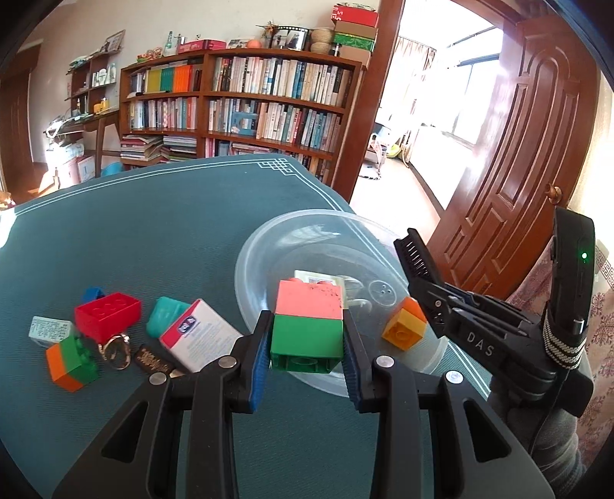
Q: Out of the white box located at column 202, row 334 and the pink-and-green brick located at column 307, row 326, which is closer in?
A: the pink-and-green brick
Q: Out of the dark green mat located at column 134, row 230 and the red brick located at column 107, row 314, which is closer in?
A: the red brick
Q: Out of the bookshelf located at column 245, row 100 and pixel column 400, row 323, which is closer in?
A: pixel column 400, row 323
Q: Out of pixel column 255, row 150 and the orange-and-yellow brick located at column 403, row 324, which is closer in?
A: the orange-and-yellow brick located at column 403, row 324
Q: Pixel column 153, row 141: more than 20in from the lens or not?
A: yes
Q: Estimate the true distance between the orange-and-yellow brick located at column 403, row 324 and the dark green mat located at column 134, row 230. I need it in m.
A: about 0.335m
